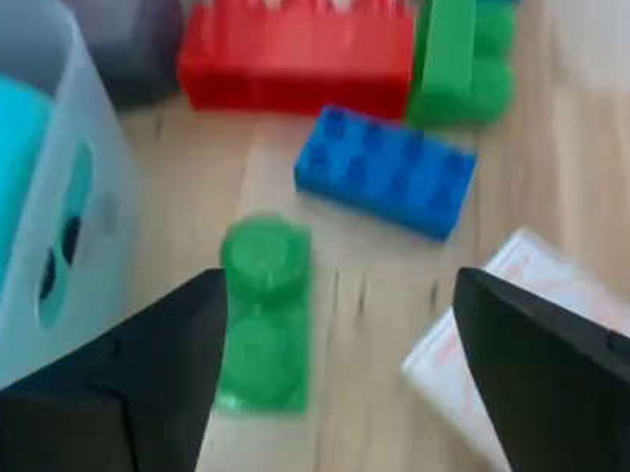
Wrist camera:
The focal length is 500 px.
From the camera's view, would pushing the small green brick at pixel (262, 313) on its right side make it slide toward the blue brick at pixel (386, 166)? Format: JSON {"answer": "no"}
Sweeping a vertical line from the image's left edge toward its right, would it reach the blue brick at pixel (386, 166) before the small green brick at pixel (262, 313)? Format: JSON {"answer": "no"}
